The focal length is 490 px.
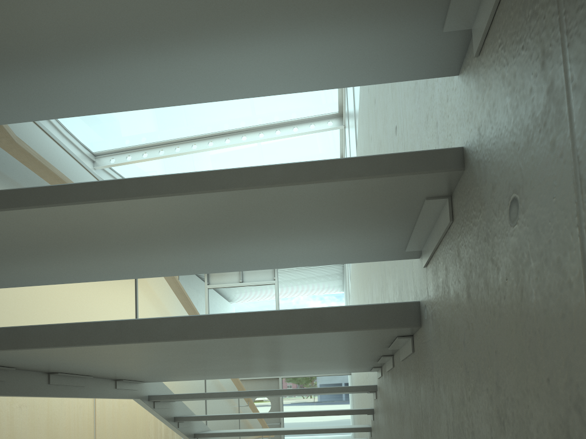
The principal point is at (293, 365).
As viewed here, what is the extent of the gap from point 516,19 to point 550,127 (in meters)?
0.17

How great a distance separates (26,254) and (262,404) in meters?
12.3

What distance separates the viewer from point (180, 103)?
32.6 inches

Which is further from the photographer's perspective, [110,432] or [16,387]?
[110,432]

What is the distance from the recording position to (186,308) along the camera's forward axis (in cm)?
391

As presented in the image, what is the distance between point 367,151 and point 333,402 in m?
10.4

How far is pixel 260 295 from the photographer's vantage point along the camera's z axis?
44.2 feet

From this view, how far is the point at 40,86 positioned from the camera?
771mm

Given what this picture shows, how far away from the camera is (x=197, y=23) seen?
66 cm

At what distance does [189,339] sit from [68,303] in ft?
4.44

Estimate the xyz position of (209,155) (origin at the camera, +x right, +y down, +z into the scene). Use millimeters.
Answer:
(-1576, -3962, 9201)

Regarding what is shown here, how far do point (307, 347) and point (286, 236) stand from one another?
0.61m

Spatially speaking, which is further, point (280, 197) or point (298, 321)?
point (298, 321)

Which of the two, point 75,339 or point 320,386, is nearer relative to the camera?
point 75,339

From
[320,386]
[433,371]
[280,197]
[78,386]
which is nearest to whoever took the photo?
[280,197]

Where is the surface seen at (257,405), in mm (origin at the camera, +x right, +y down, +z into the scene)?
(-963, 1115, 13302)

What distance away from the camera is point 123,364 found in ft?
6.31

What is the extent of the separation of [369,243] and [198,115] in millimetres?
7918

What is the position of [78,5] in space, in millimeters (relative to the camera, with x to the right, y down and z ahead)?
(-275, -460, 622)

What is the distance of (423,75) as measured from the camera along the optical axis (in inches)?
30.8

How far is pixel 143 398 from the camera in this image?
125 inches

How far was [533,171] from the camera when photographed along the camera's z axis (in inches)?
20.2

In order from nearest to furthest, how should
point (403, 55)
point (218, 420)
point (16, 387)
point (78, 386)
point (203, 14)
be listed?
point (203, 14) < point (403, 55) < point (16, 387) < point (78, 386) < point (218, 420)
